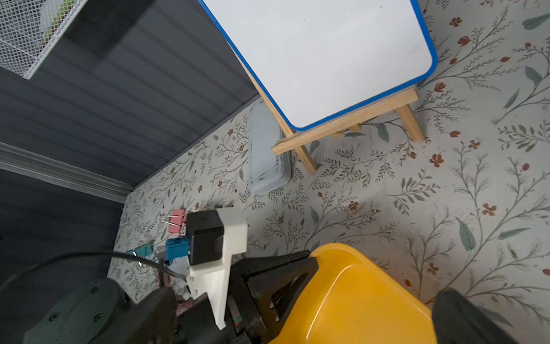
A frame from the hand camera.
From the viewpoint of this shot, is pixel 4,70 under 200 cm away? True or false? true
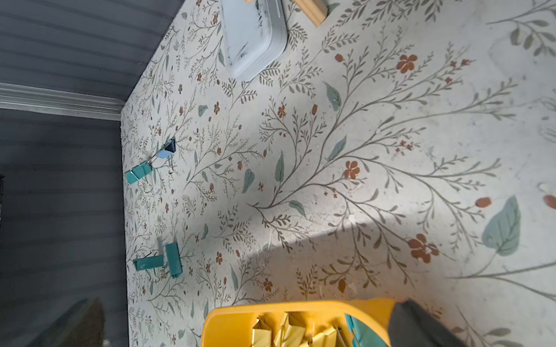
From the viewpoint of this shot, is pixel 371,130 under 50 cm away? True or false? true
